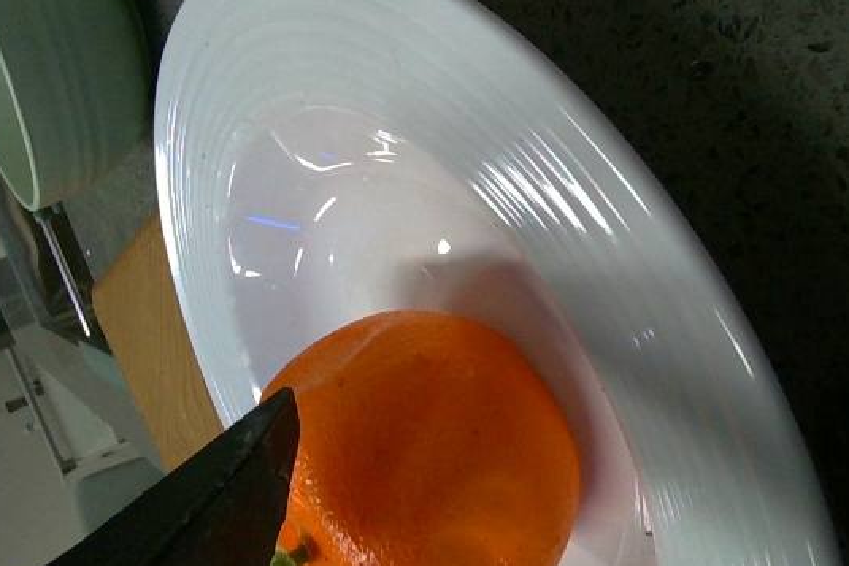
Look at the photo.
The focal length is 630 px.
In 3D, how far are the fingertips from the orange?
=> 3.0 centimetres
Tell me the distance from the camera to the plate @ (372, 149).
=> 14.4 centimetres
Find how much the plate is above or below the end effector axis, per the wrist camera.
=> up 2.0 centimetres
